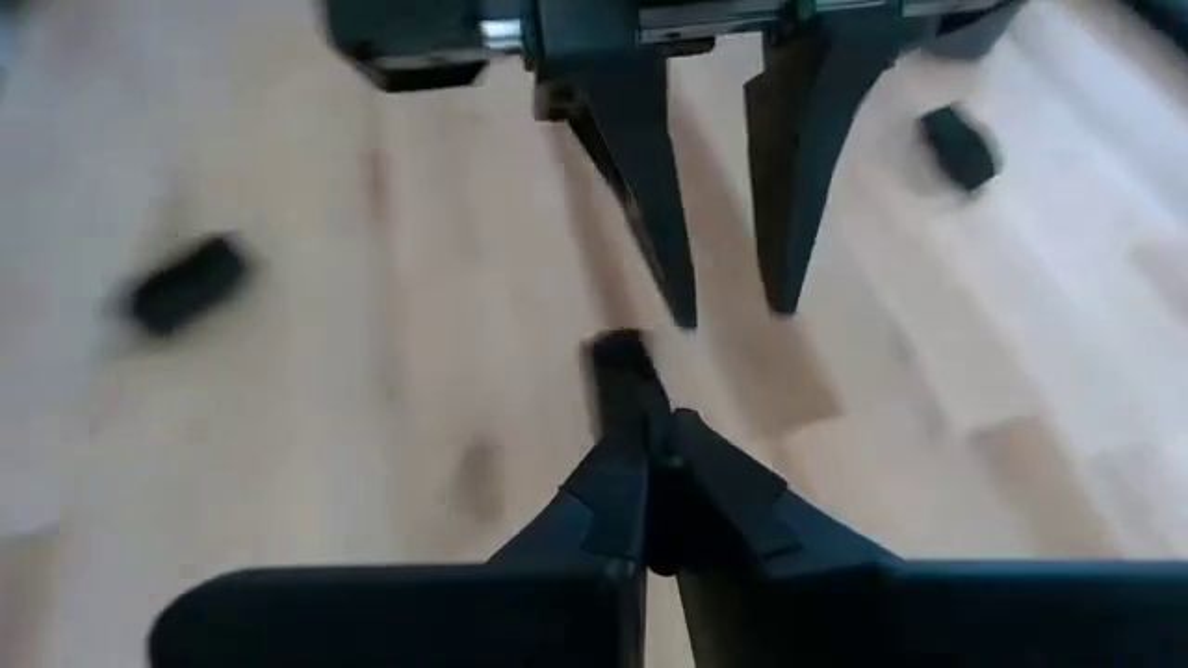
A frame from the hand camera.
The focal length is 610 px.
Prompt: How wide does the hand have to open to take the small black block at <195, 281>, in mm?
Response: Looks like 24 mm.

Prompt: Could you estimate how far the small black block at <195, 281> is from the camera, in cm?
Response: About 26.2 cm.

